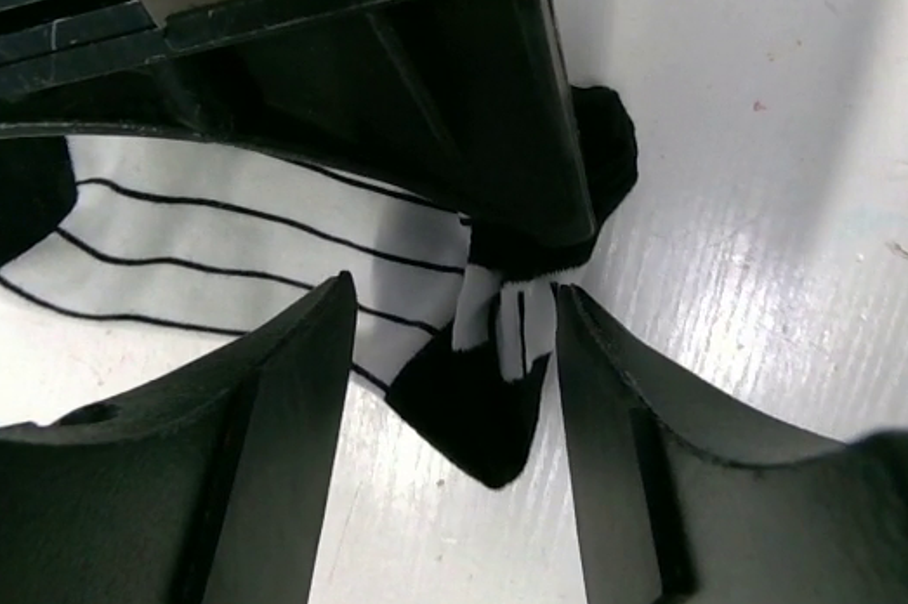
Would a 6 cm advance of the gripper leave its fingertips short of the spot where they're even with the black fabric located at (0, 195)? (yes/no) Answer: No
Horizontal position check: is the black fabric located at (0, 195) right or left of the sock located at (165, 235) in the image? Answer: left
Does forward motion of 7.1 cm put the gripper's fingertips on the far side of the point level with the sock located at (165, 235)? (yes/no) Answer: Yes
